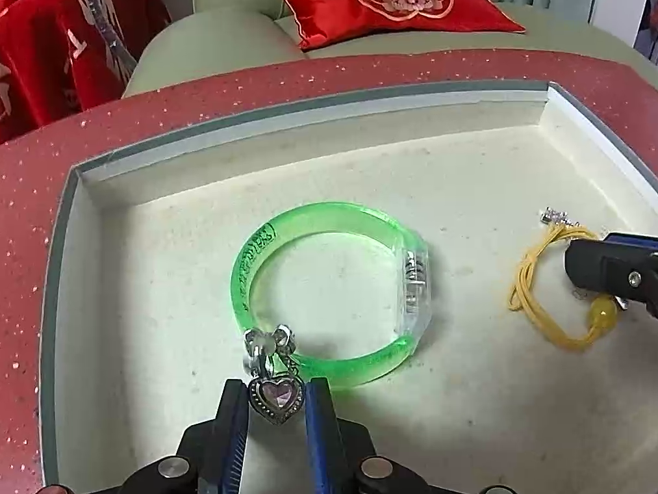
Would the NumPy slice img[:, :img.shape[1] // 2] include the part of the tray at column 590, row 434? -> no
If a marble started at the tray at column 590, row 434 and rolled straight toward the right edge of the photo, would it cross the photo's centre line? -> no
